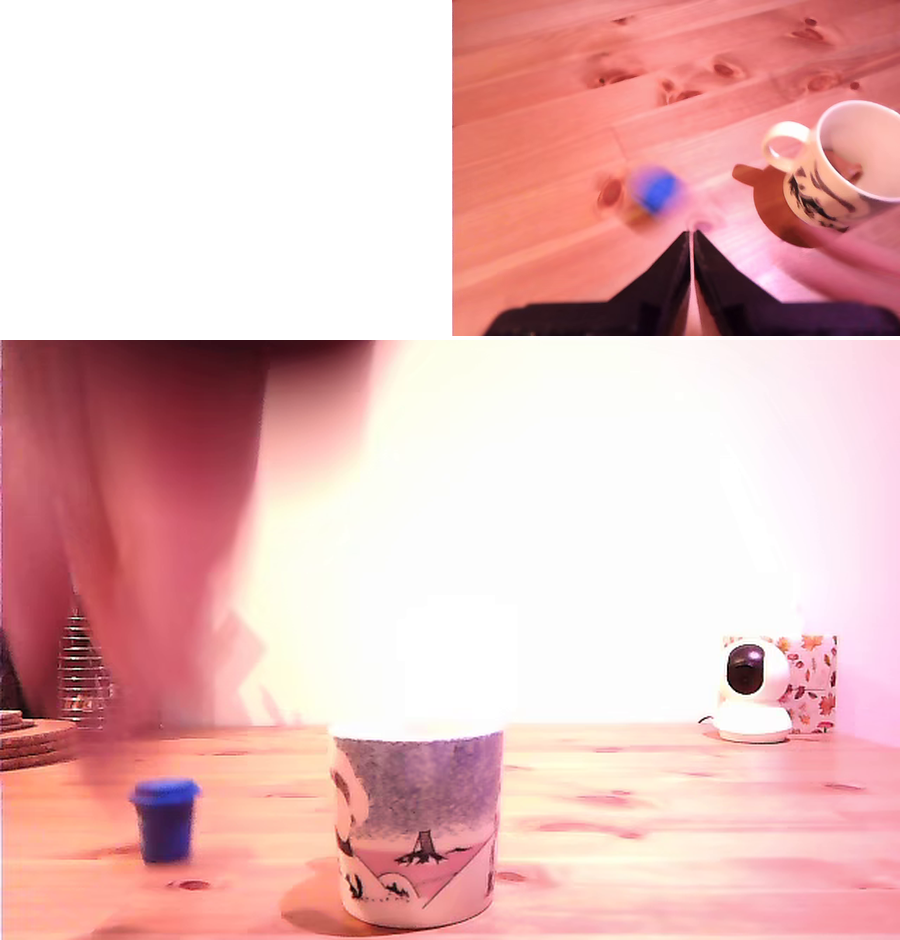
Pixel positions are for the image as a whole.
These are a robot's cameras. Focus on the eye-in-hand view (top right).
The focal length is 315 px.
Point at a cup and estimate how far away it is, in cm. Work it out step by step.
Pixel: (812, 192)
Opposite edges: (824, 112), (861, 222)
Size in pixels = √((861 − 824)² + (222 − 112)²) = 116 px
Physical size ≈ 8.7 cm
Depth = focal length × physical size ÷ size in pixels = 315 × 8.7 ÷ 116 = 23.6 cm
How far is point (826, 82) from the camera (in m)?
0.359
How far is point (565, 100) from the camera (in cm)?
31.9
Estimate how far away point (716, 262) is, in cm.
9.8
